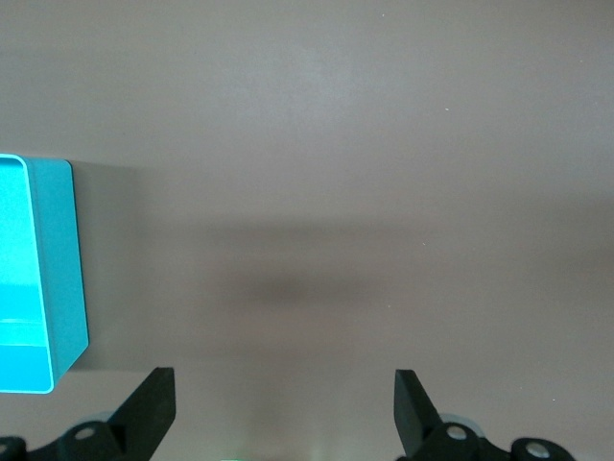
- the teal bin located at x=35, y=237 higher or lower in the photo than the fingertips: higher
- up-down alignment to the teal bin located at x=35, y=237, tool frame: 0.03 m up
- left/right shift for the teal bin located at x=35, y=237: 0.33 m left
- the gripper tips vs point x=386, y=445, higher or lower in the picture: higher
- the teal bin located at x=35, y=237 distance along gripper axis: 0.30 m
